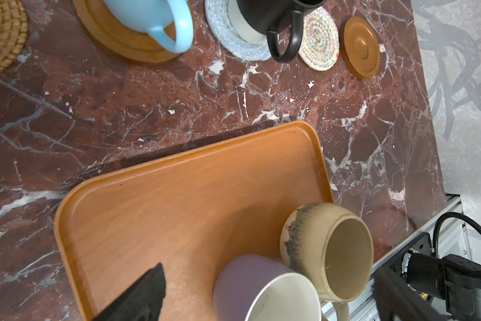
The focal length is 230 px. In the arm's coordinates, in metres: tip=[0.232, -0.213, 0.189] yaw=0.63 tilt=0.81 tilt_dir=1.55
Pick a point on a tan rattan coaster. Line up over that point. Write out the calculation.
Tan rattan coaster: pixel (3, 42)
Where the gripper would land: (175, 224)
Error right in the image ≈ -0.139 m
Error up in the image ≈ 0.144 m
Image right, in the arm's axes = (cos(yaw), sin(yaw)) = (cos(0.63), sin(0.63)) = (0.808, 0.589)
Image up, in the arm's axes = (-sin(yaw), cos(yaw)) = (-0.589, 0.808)
Move = error right × image right + error up × image up = -0.139 × (0.808, 0.589) + 0.144 × (-0.589, 0.808) = (-0.197, 0.034) m
New position = tip + move = (0.232, -0.213) + (-0.197, 0.034) = (0.035, -0.179) m
Length of the move = √((-0.197)² + 0.034²) = 0.200 m
Lined up already (within 0.02 m)? 0.200 ≥ 0.02, so no
